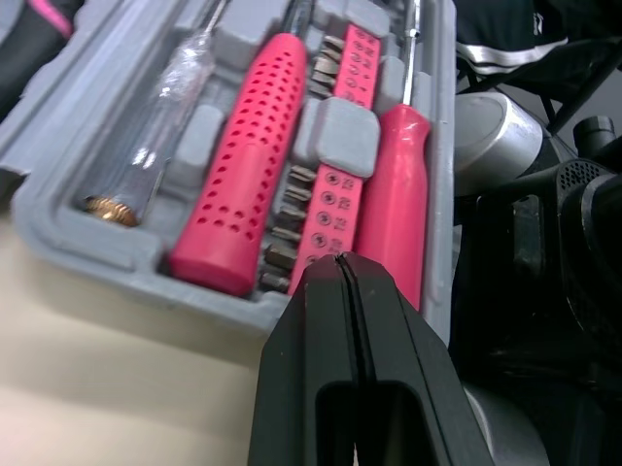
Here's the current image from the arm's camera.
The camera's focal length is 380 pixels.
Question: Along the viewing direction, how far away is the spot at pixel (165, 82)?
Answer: roughly 0.125 m

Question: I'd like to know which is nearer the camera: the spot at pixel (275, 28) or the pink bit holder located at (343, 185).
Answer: the pink bit holder located at (343, 185)

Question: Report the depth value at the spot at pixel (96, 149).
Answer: roughly 0.107 m

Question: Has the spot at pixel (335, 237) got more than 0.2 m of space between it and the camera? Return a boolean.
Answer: false

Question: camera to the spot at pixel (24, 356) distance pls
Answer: roughly 0.097 m

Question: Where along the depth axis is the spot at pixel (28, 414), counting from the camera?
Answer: roughly 0.093 m

